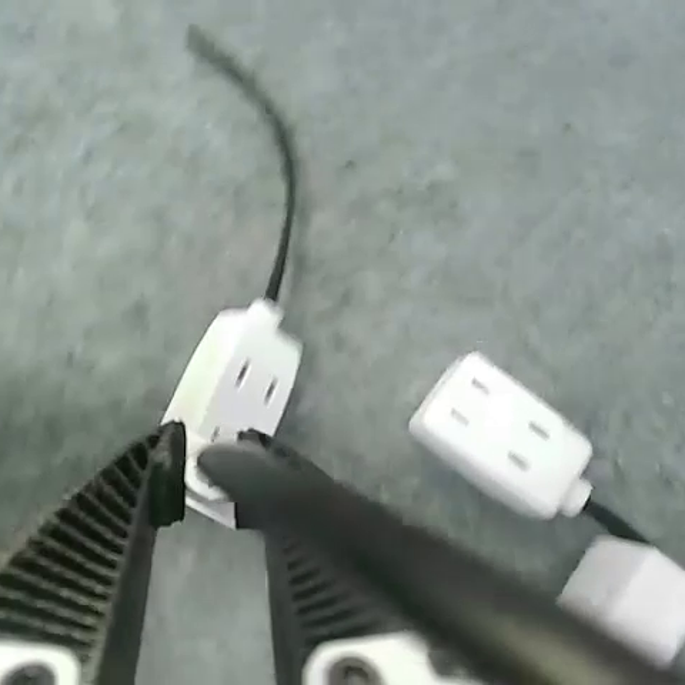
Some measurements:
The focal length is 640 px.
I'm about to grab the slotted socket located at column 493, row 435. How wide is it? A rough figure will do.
3 centimeters

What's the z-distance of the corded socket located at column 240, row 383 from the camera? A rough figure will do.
19 centimeters

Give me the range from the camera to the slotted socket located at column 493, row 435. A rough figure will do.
20 centimeters

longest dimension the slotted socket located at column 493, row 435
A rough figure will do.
6 centimeters

